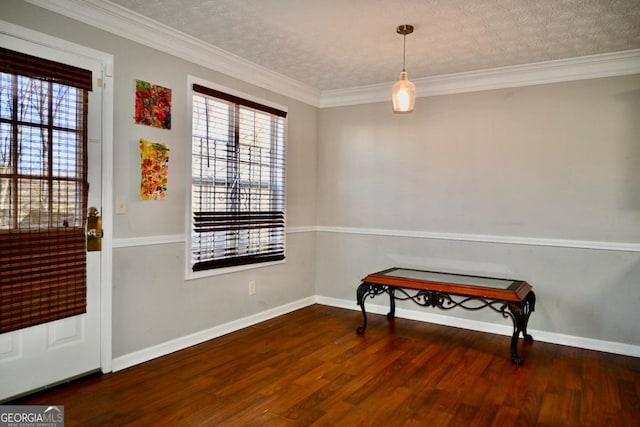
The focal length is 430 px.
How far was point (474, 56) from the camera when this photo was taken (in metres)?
3.58

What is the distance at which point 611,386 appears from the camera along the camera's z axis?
9.41 feet

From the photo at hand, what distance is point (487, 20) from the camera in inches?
113

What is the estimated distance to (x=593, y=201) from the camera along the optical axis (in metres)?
3.59

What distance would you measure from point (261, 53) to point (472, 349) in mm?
3029

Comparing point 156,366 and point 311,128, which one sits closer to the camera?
point 156,366

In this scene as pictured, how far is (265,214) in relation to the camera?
421cm

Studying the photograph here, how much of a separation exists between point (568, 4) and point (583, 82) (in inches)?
49.7

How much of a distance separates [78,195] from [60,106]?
54cm

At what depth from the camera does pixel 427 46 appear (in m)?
3.36

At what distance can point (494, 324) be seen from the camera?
13.1ft

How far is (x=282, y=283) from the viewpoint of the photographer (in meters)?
4.48

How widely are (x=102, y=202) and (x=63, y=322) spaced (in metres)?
0.78

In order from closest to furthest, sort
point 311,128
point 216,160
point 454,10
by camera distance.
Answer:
point 454,10, point 216,160, point 311,128

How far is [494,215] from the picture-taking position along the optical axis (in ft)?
13.1

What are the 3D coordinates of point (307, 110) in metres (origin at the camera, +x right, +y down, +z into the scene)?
(-0.14, -1.15, 4.79)

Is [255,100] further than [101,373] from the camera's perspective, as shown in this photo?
Yes

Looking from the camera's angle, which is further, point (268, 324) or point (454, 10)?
point (268, 324)

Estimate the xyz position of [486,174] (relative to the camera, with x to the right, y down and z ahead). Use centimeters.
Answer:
(156, -37, 403)

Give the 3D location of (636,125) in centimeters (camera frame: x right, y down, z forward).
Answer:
(254, -71, 344)

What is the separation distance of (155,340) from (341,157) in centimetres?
271

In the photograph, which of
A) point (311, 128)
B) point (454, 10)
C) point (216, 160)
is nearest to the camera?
point (454, 10)

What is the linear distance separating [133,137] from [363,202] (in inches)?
98.6
